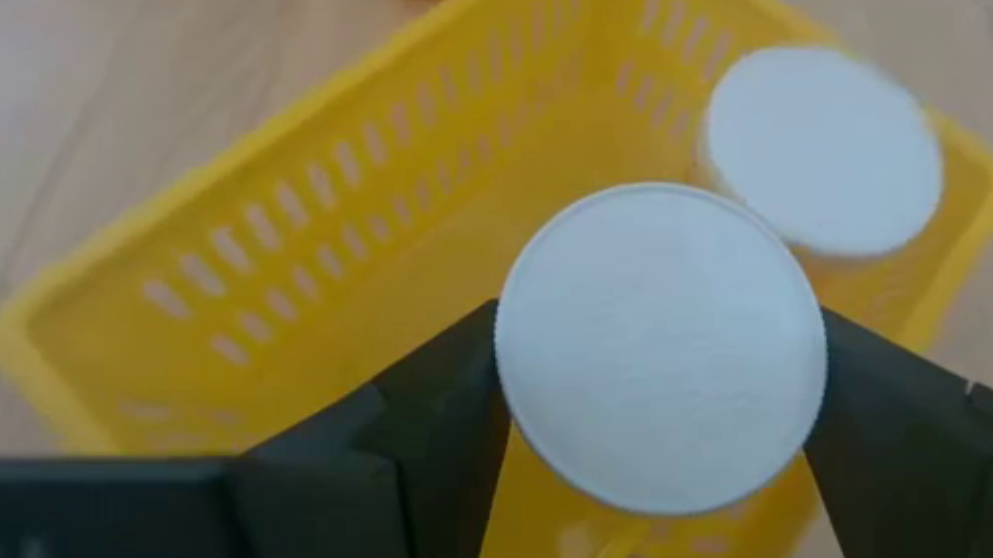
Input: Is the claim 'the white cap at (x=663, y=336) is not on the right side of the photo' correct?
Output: No.
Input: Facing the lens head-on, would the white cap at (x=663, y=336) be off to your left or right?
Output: Left.
